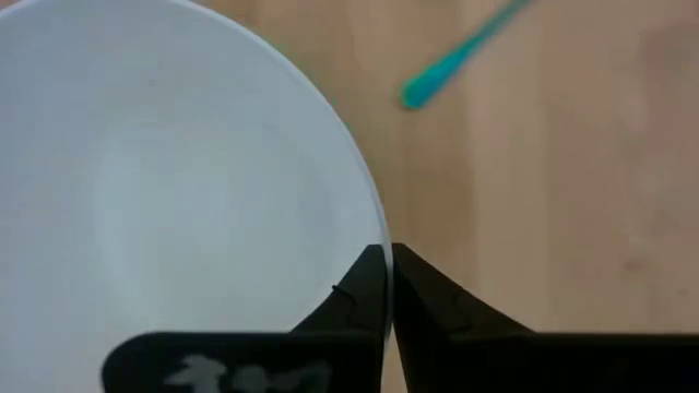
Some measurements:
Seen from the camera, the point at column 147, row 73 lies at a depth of 12.6 cm.
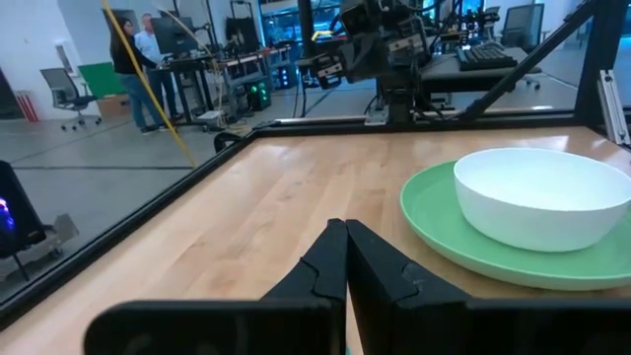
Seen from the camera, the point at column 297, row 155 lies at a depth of 68.6 cm.
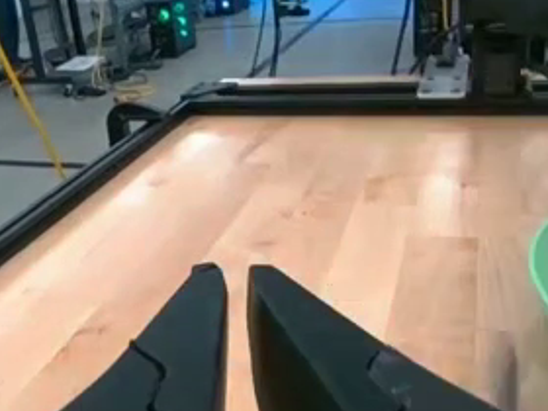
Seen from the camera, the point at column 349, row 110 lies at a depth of 78.3 cm.
